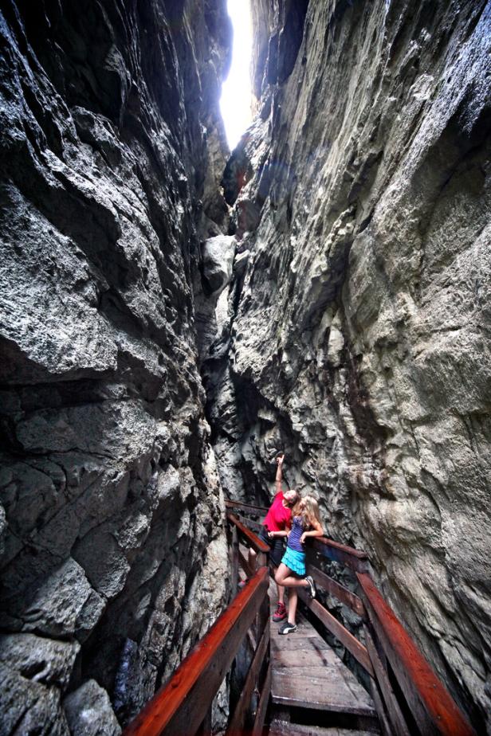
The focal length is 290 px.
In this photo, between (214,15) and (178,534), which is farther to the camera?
(214,15)

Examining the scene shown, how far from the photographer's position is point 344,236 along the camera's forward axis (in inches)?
177

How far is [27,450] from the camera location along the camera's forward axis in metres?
2.04

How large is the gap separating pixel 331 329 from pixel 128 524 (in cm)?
437

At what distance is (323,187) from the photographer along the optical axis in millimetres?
5520

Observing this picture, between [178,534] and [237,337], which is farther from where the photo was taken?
[237,337]

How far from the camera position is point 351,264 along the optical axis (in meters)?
4.52

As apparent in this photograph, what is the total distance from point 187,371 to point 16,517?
163 inches

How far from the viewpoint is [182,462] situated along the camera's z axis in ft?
15.0

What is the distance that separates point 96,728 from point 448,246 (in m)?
4.50

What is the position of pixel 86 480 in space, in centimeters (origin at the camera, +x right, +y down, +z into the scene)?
(-130, 92, 233)

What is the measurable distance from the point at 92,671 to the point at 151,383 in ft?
8.60

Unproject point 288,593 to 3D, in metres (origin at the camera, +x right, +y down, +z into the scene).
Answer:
(0.68, 3.51, 4.45)

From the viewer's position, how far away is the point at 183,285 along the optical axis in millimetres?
6320

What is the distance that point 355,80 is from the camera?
15.5 feet

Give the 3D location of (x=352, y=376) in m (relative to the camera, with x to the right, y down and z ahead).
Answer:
(1.75, 0.14, 4.65)

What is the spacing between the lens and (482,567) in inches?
88.2

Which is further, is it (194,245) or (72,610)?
(194,245)

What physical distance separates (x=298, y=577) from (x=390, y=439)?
83.9 inches

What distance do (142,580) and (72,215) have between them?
12.5 feet

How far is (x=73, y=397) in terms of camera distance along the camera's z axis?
2541 mm

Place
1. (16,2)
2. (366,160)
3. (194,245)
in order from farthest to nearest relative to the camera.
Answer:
(194,245), (366,160), (16,2)

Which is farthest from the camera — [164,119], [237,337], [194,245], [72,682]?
[237,337]
